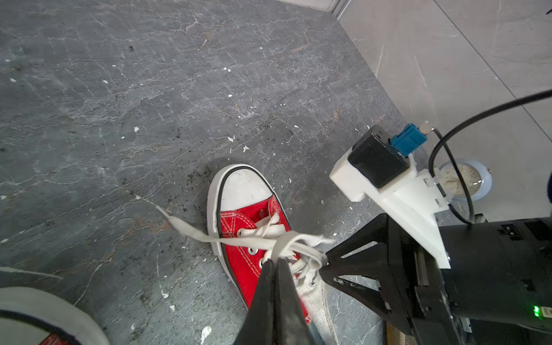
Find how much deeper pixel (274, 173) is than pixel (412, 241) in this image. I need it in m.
About 0.15 m

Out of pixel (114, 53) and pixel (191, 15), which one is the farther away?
Pixel (191, 15)

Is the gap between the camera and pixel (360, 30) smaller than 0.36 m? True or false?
False

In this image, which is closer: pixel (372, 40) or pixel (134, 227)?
Pixel (134, 227)

